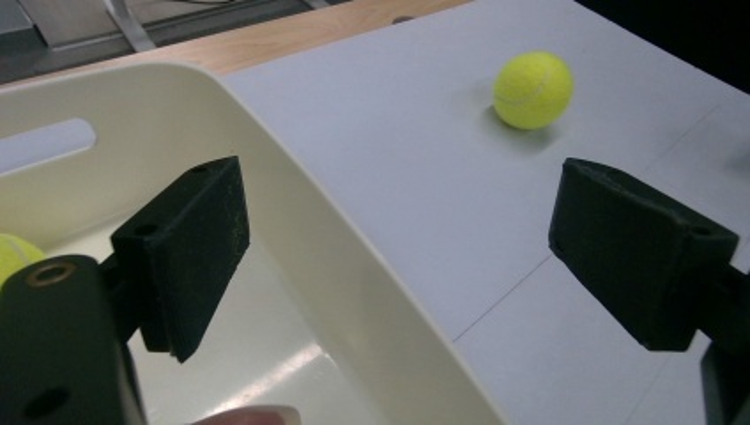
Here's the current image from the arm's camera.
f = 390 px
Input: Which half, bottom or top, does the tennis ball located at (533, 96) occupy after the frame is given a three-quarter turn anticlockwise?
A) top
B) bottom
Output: B
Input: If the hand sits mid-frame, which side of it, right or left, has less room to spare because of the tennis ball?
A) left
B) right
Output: B
